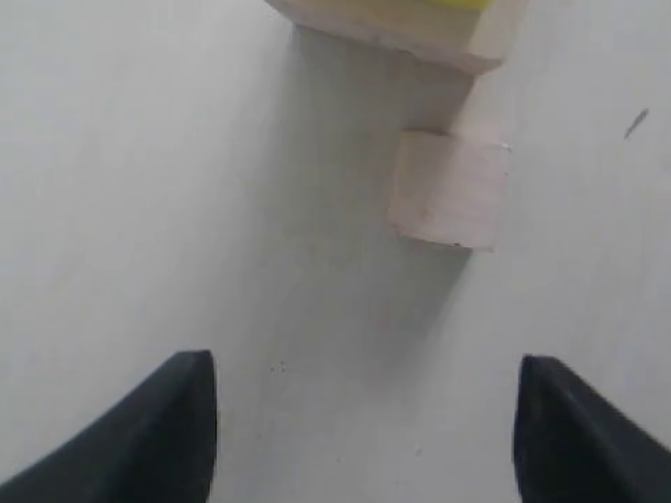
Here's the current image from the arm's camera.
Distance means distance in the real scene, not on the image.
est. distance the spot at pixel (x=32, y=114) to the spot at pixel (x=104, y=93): 3 centimeters
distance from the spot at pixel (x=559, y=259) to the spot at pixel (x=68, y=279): 21 centimeters
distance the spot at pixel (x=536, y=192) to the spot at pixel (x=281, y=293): 11 centimeters
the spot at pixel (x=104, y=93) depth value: 28 centimeters
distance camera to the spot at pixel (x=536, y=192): 27 centimeters
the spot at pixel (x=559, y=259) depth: 28 centimeters
